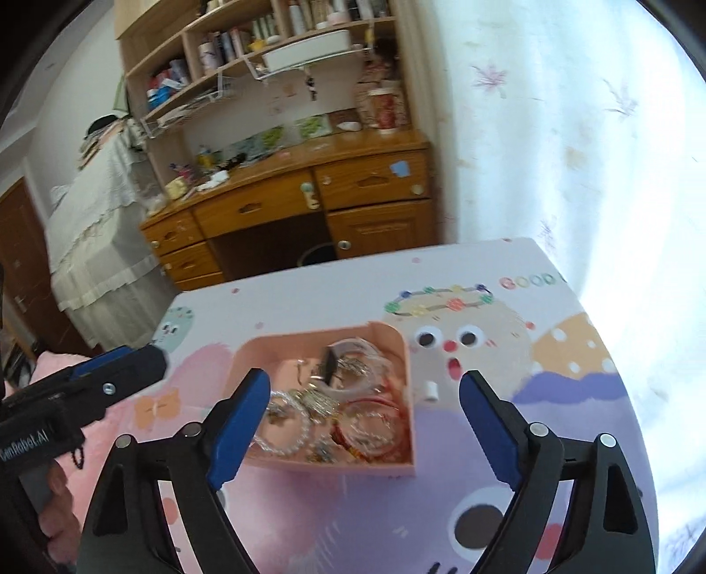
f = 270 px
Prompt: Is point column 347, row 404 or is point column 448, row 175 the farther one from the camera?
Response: point column 448, row 175

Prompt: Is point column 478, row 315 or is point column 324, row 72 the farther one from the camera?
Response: point column 324, row 72

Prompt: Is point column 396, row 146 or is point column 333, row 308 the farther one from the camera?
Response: point column 396, row 146

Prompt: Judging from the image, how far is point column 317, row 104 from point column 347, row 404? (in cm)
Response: 140.6

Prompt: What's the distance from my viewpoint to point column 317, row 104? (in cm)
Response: 110.8

